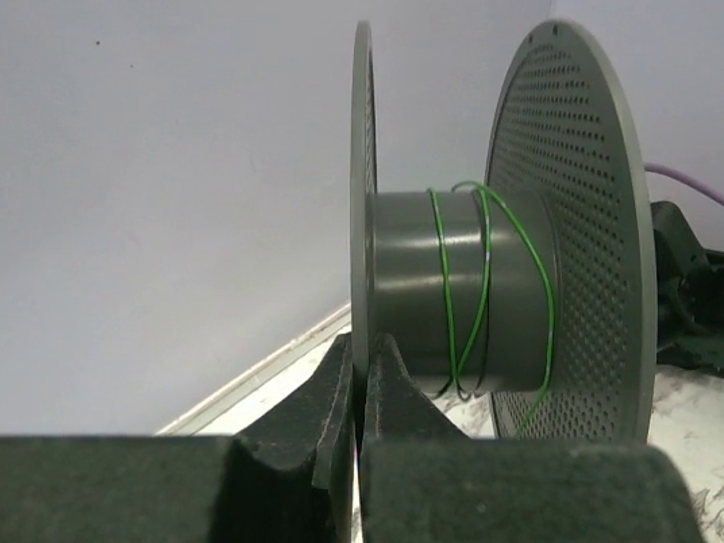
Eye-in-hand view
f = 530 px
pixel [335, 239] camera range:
76.8 centimeters
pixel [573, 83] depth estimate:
15.3 centimeters
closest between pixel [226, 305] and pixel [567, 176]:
pixel [567, 176]
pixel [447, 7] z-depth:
66.3 centimeters
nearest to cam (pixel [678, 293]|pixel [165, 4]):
pixel [678, 293]
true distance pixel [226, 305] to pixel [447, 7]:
47.4 centimeters
